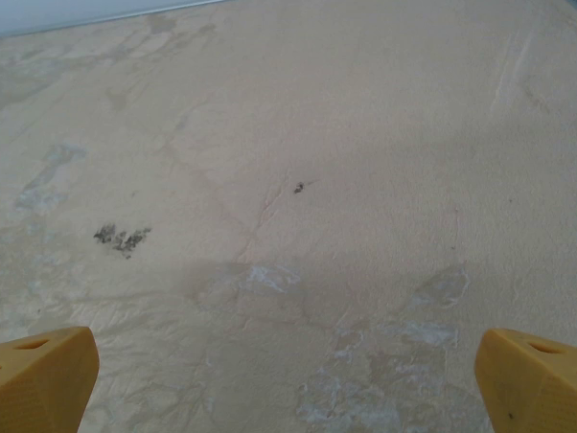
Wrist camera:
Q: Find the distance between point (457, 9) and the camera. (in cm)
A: About 30.1 cm.
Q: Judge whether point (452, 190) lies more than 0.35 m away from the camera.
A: No
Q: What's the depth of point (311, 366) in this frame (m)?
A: About 0.151 m.
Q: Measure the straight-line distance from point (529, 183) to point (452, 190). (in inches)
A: Looks like 1.5 in.
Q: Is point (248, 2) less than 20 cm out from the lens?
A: No
